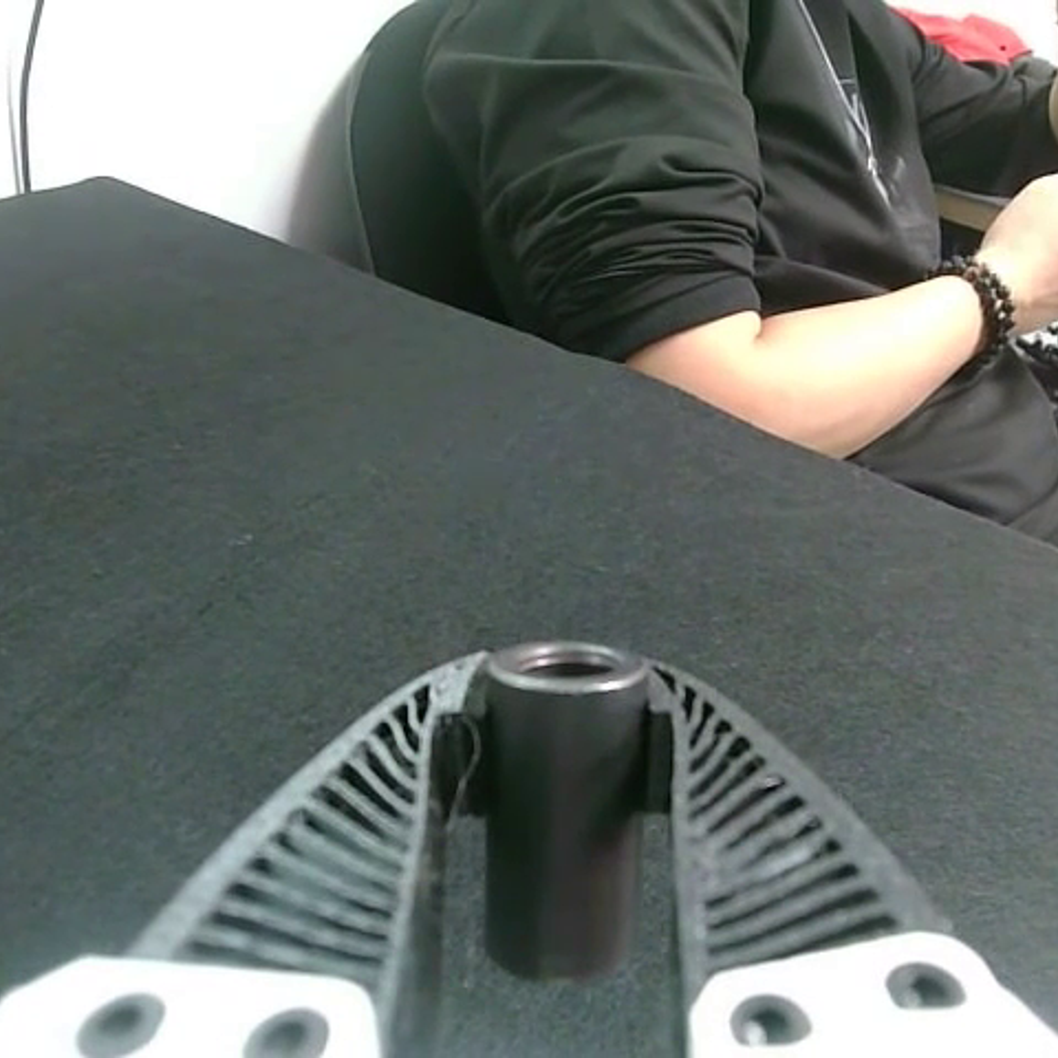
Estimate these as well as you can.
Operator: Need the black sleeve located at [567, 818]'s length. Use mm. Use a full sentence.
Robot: The overall length of the black sleeve located at [567, 818] works out to 42 millimetres.
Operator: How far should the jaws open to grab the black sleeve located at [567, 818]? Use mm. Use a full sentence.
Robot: The estimated width of the black sleeve located at [567, 818] is 21 millimetres.
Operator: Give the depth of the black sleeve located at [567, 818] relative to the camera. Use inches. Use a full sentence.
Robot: The depth of the black sleeve located at [567, 818] is 4.8 inches.
